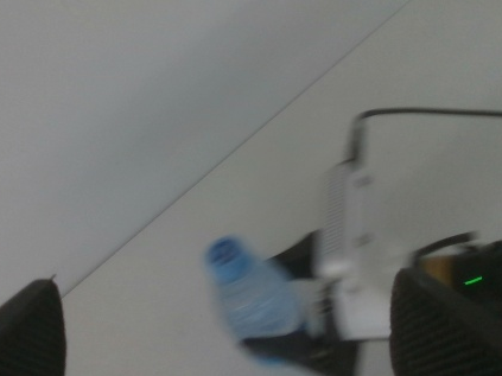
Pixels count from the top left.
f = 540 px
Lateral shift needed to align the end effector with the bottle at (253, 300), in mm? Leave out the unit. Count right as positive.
25
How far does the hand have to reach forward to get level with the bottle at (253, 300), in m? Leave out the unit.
0.203
